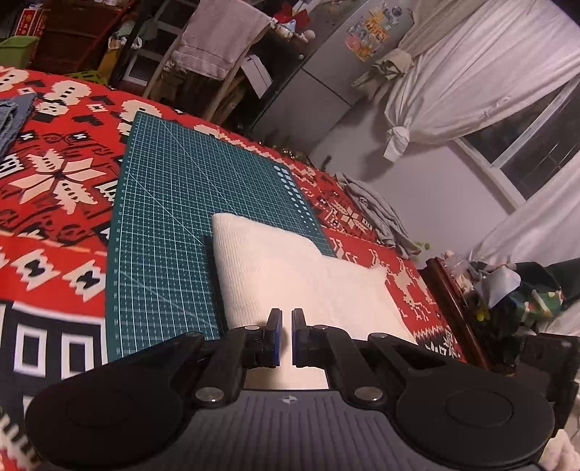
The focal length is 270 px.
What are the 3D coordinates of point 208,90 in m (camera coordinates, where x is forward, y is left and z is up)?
(1.266, 0.460, 0.911)

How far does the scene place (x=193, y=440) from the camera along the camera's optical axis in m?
0.04

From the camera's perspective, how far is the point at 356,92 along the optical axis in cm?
153.1

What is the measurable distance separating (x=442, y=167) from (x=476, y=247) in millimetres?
493

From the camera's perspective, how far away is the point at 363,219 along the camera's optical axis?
1.920ft

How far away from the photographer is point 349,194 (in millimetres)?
629

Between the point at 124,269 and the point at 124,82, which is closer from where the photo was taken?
the point at 124,269

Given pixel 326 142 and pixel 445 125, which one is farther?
pixel 326 142

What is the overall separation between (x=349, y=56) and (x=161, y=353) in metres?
1.77

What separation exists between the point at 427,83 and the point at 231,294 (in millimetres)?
1637

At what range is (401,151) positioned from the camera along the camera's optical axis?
1354 millimetres

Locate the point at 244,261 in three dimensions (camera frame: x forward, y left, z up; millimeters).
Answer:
(213, 36, -7)

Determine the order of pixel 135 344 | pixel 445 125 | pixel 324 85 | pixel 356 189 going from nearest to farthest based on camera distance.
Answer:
pixel 135 344
pixel 356 189
pixel 445 125
pixel 324 85

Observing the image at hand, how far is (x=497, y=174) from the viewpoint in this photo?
42.13 inches

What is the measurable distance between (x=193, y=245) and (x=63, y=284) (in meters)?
0.12

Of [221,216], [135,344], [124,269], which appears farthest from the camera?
[221,216]

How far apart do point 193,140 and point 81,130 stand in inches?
6.70

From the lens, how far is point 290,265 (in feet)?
0.78

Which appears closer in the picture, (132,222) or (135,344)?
(135,344)

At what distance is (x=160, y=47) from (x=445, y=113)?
172.5cm

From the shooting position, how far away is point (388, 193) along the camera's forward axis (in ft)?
4.89

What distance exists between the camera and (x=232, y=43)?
2.724 feet

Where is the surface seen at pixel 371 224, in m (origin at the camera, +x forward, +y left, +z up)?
(0.595, -0.184, 0.064)
